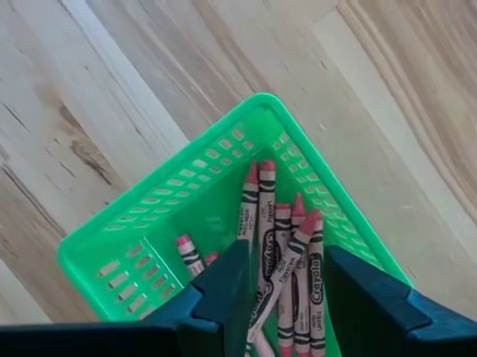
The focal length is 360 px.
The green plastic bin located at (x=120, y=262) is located 10.3 cm from the end effector's fingertips.
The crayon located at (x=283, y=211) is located 8.1 cm from the end effector's fingertips.
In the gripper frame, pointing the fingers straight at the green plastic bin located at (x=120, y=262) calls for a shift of 8.0 cm left and 3.5 cm down.
